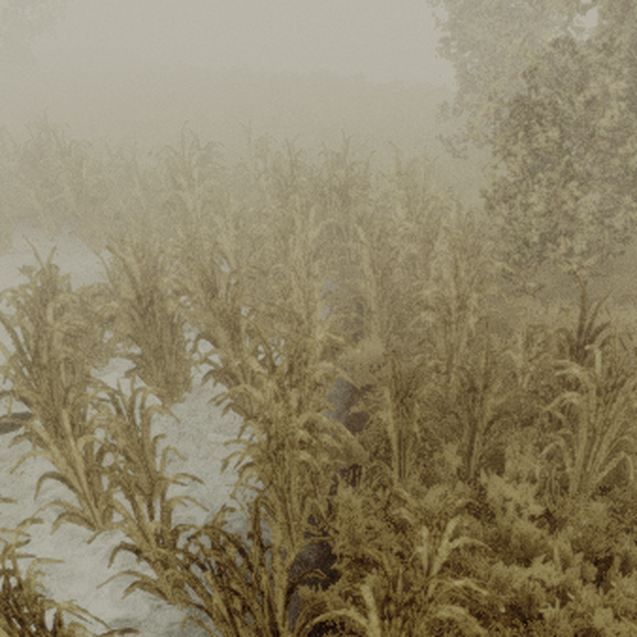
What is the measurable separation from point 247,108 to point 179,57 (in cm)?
2714

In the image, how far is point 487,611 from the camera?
450 centimetres

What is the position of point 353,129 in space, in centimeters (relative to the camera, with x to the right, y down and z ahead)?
(90, -523, 1804)

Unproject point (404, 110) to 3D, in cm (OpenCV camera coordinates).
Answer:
(251, -617, 1957)

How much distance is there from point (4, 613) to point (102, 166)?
33.7ft

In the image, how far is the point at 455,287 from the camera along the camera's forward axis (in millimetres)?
6579

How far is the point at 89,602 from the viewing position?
4845 millimetres

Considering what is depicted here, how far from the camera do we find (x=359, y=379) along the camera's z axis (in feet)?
23.8

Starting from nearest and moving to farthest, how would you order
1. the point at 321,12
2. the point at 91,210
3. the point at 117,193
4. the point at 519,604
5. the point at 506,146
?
the point at 519,604 → the point at 506,146 → the point at 91,210 → the point at 117,193 → the point at 321,12

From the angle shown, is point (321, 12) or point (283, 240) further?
point (321, 12)

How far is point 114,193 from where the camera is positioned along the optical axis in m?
14.1

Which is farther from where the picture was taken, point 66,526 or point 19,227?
point 19,227

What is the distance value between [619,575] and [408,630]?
5.37ft

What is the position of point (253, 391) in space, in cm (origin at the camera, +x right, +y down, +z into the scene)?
(-55, 62, 498)

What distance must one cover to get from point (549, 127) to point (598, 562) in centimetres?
487

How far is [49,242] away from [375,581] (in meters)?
10.6

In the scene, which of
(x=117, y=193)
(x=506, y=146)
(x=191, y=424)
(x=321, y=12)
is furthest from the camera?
(x=321, y=12)

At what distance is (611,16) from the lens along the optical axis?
8.76 meters

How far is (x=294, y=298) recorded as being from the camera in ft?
23.8

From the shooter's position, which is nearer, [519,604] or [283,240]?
[519,604]

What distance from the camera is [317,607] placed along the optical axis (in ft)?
14.8

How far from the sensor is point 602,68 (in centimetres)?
836
